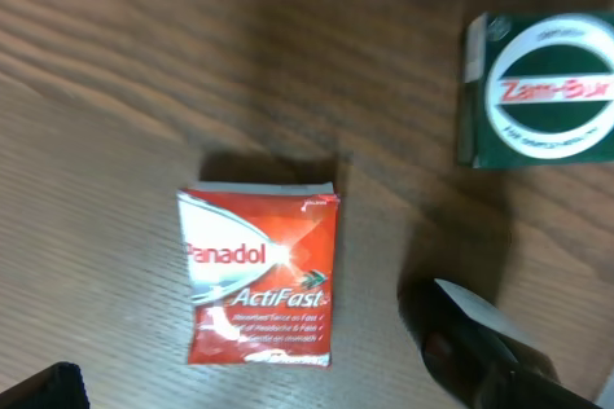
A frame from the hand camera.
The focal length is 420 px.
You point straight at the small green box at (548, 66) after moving 114 mm right and 59 mm up.
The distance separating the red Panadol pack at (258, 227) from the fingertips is 98 mm.
